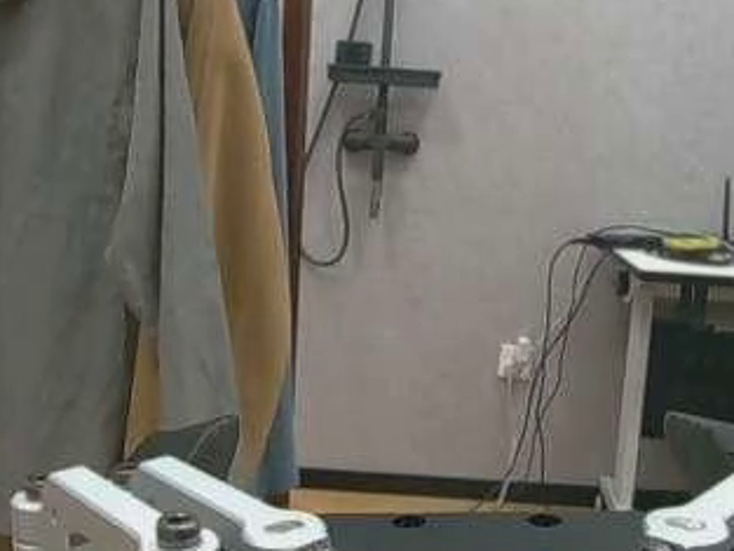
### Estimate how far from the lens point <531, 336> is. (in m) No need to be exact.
around 2.4 m

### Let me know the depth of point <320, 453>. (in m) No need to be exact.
around 2.5 m

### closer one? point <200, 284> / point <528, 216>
point <200, 284>

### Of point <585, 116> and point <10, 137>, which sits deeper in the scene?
point <585, 116>

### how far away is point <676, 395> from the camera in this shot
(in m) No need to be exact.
around 2.1 m

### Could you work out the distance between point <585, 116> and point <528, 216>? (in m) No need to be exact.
around 0.3 m

